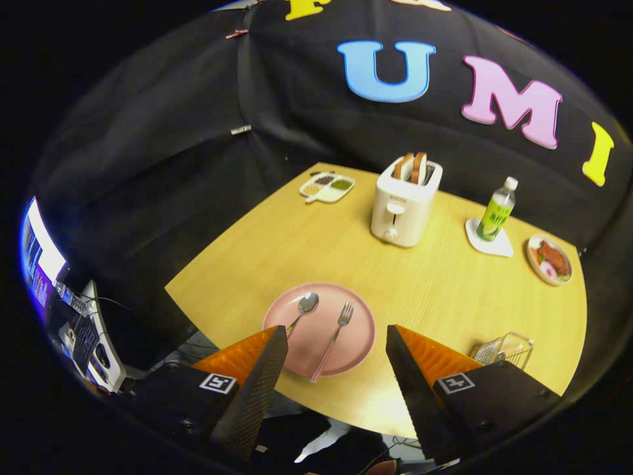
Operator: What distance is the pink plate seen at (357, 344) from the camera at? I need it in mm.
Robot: 330 mm
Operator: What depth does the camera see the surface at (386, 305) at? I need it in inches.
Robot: 15.3 in
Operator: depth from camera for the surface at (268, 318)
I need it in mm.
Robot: 375 mm
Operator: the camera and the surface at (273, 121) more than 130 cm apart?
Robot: No
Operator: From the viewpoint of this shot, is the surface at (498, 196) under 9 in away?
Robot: No
